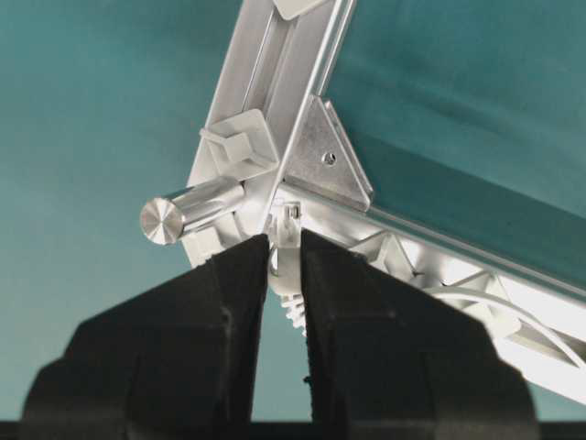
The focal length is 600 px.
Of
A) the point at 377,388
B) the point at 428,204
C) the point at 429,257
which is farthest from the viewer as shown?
the point at 428,204

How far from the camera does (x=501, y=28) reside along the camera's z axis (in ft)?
0.640

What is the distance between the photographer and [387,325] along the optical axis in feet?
0.288

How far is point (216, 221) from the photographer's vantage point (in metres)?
0.194

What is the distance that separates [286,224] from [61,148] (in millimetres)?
133

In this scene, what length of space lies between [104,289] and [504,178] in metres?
0.165

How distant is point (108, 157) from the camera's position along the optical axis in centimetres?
24.1

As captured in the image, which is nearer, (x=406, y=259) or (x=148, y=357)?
(x=148, y=357)

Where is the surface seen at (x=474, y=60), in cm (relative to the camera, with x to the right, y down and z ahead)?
(6.2, -5.6, 19.9)

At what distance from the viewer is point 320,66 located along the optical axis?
185 mm

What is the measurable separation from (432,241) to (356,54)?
0.234ft

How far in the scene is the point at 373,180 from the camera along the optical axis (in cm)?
21.4

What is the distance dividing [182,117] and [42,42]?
6.7cm

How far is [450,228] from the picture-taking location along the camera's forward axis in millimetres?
211

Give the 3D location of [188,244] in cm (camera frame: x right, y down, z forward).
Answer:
(-3.3, 0.5, 19.7)

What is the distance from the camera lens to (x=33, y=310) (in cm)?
26.3

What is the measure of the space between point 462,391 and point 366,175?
0.147 m

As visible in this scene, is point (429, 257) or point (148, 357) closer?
point (148, 357)

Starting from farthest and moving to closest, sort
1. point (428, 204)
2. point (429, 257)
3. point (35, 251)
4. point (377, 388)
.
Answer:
point (35, 251), point (428, 204), point (429, 257), point (377, 388)

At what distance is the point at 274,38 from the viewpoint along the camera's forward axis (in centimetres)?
18.5

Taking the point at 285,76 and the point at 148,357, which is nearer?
the point at 148,357

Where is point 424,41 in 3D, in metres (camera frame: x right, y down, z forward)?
(0.046, -0.063, 0.202)

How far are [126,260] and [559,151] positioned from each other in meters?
0.169
